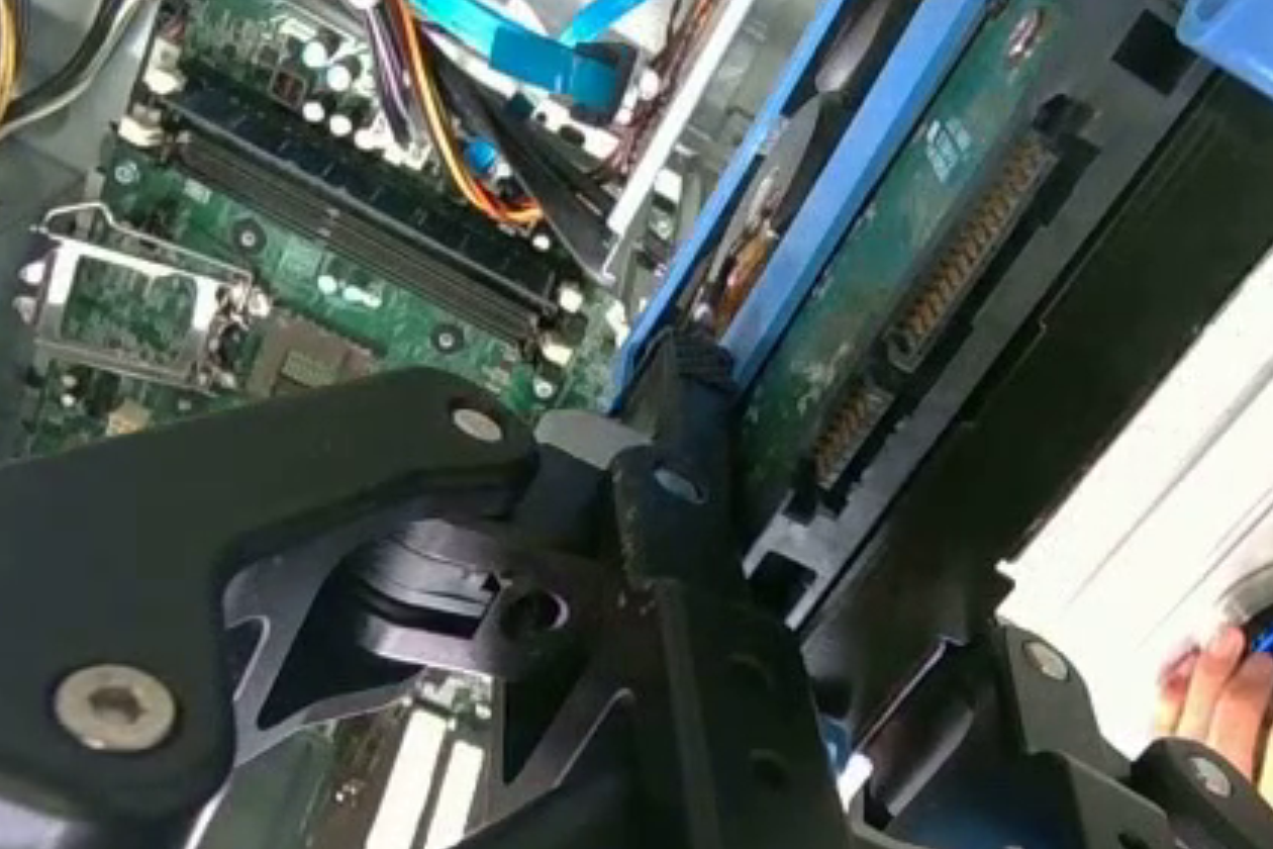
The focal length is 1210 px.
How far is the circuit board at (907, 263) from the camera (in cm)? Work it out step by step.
True size: about 5.4 cm
Opposite edges: (752, 504), (1050, 44)
Apparent size = sqrt((1050 - 752)^2 + (504 - 44)^2) = 548 px
Distance from the camera = focal length * true size / apparent size = 1210 * 5.4 / 548 = 11.9 cm
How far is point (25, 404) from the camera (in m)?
0.457
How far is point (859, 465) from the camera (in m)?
0.124
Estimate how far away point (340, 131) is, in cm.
38.2
